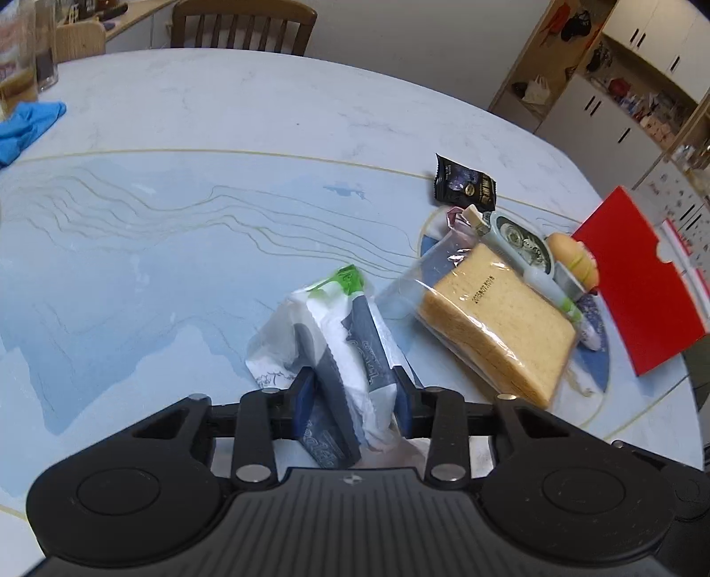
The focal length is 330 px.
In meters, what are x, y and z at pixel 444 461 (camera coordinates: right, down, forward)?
(0.020, 0.036, 0.063)

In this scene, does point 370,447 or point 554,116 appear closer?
point 370,447

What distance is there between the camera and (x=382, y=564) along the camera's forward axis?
37 millimetres

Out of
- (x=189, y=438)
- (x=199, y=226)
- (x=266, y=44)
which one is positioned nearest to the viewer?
(x=189, y=438)

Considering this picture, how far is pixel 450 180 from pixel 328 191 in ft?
0.400

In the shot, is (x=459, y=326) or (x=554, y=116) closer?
(x=459, y=326)

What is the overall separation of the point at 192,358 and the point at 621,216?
17.95 inches

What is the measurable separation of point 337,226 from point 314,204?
0.027 metres

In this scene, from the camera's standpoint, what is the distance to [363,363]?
0.452 ft

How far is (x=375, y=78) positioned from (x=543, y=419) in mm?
557

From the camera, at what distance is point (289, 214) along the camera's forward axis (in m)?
0.244

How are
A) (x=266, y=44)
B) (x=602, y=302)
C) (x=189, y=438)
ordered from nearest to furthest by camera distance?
(x=189, y=438) < (x=602, y=302) < (x=266, y=44)

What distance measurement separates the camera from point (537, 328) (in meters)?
0.199

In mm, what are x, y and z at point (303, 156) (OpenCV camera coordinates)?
(-45, -130, 289)

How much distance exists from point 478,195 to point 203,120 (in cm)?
28.9

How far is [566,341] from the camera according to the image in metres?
0.199

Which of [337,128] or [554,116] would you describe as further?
[554,116]

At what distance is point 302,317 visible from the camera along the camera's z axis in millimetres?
144

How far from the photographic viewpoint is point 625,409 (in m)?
0.247

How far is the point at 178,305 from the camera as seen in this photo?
17.9 centimetres

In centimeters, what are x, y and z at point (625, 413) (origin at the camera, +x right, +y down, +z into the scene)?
(28.8, 12.4, 24.4)

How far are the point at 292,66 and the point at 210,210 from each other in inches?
13.53

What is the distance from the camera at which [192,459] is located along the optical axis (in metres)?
0.060
